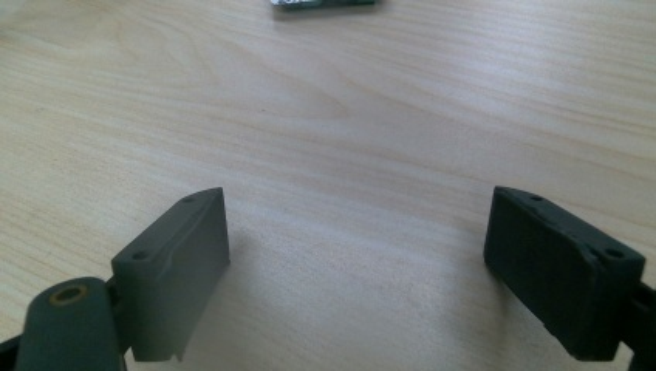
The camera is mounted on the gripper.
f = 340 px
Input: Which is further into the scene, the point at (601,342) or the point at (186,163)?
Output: That would be the point at (186,163).
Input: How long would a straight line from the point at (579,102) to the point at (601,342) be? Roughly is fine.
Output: That's roughly 0.11 m.
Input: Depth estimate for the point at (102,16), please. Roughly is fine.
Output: I'd estimate 0.16 m.
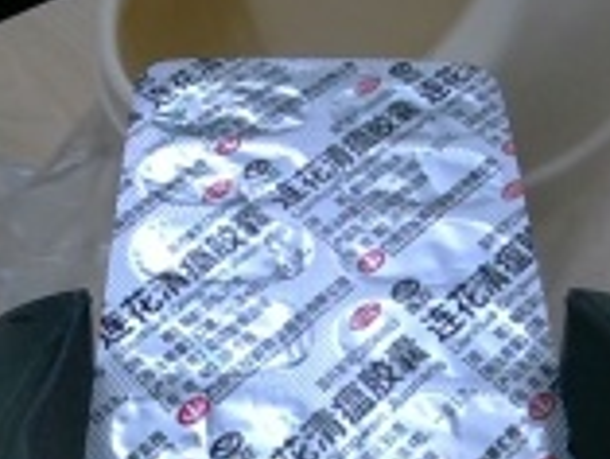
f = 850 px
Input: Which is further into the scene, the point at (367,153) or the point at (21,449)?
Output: That would be the point at (367,153).
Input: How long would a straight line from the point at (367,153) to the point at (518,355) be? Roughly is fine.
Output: That's roughly 0.03 m.
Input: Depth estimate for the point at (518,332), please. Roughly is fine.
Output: I'd estimate 0.09 m.
